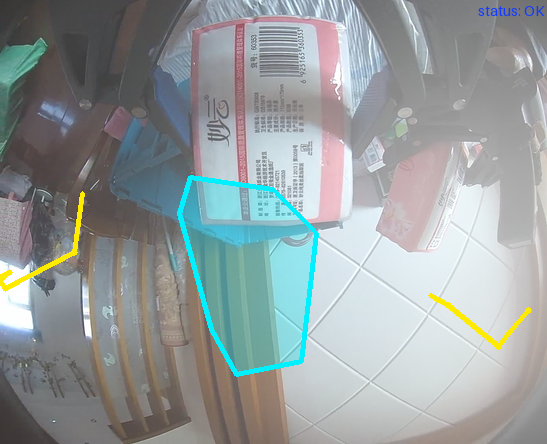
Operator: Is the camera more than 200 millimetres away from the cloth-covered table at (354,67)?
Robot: yes
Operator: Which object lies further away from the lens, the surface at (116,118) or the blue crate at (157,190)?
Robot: The surface at (116,118).
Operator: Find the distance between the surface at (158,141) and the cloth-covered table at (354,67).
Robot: The distance is about 503 millimetres.
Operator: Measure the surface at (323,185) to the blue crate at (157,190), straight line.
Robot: About 433 millimetres apart.
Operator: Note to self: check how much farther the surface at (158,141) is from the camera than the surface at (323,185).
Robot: 185 millimetres, approximately.
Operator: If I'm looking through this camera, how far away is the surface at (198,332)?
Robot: It's roughly 976 millimetres from the lens.
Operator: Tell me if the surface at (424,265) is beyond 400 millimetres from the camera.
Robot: yes
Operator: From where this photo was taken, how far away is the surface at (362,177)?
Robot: About 1010 millimetres from the camera.
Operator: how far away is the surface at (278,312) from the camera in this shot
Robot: Close to 995 millimetres.
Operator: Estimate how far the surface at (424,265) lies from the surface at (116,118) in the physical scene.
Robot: They're about 1655 millimetres apart.
